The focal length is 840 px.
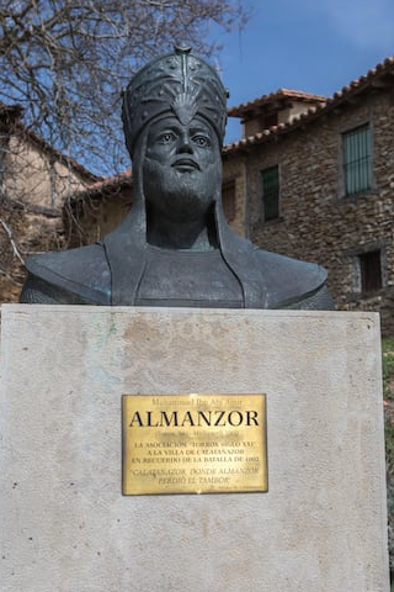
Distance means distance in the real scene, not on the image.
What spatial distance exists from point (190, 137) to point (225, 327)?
86 centimetres

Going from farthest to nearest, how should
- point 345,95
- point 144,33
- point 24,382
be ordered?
point 345,95, point 144,33, point 24,382

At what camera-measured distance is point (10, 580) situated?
2793mm

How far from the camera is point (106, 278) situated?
322cm

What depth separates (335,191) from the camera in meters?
18.6

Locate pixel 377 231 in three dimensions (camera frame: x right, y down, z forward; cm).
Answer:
(368, -132, 1727)

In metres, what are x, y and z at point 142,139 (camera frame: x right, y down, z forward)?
(-0.22, -0.63, 3.42)

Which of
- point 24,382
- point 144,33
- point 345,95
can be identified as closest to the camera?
point 24,382

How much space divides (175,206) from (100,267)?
394 millimetres

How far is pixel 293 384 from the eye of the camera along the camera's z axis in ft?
9.86

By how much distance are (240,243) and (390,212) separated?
46.0 feet

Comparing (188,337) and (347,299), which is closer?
(188,337)

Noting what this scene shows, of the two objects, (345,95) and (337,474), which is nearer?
(337,474)

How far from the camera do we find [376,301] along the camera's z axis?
17.1m

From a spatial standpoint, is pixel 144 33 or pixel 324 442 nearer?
pixel 324 442

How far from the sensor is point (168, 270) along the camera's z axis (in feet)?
10.8

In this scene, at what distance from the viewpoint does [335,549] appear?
9.73ft

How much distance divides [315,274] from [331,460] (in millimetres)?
807

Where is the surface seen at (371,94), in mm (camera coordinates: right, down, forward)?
(3561, -4115, 17231)

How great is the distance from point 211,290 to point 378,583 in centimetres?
121

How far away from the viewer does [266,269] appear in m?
3.41

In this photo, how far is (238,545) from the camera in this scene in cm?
291

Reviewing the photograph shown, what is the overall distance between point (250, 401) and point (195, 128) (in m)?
1.14
